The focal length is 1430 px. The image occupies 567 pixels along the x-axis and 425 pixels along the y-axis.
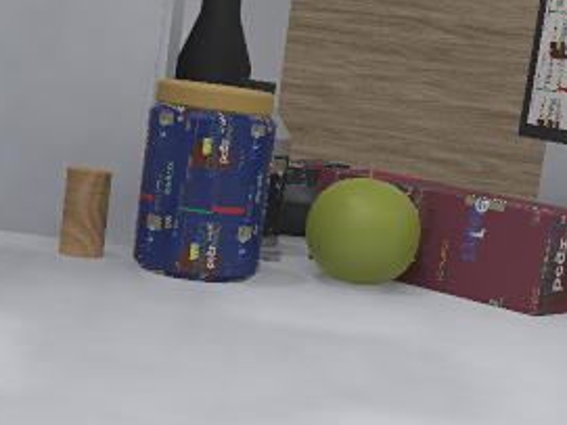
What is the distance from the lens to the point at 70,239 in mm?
981

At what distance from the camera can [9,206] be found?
1052 millimetres

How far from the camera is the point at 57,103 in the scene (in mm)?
1045

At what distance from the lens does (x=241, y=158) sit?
3.086 feet
